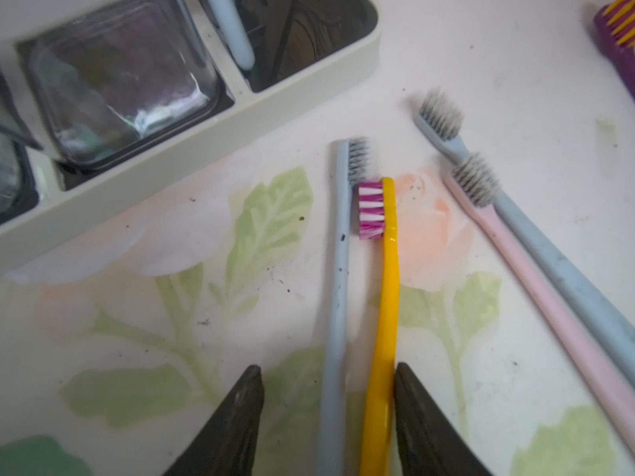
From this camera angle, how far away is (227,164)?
0.398ft

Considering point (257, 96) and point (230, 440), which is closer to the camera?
point (230, 440)

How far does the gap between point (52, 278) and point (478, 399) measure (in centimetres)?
17.1

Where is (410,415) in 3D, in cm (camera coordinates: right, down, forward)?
(2.7, 4.8, 7.7)

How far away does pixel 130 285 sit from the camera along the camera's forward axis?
11.1 cm

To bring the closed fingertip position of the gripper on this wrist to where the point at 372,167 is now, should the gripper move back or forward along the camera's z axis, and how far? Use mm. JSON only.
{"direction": "forward", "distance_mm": 22}

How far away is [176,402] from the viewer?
0.332 ft

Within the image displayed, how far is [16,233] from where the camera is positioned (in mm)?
103

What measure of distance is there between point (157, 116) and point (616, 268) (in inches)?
7.67

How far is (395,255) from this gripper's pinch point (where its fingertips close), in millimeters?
50

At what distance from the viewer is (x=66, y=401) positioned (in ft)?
0.337

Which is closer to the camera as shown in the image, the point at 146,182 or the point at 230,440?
the point at 230,440

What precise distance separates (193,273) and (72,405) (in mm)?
58

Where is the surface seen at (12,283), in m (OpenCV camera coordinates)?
(-0.121, 0.017, 0.113)

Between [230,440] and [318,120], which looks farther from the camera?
[318,120]

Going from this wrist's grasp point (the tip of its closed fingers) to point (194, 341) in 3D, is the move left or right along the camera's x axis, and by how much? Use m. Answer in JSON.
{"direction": "left", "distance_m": 0.052}

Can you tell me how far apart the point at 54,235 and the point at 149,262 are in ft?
0.122

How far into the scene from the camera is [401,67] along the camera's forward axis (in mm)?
130

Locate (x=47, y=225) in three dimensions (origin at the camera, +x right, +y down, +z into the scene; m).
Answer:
(-0.101, -0.005, 0.106)

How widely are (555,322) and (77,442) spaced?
179 mm

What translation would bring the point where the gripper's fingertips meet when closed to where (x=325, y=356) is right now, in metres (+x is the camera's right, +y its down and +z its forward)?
(-0.002, -0.006, 0.006)

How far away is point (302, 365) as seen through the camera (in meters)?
0.102

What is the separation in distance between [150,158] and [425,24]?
5.79 inches

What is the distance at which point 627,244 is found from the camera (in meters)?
0.107

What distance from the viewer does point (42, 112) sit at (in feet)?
0.338
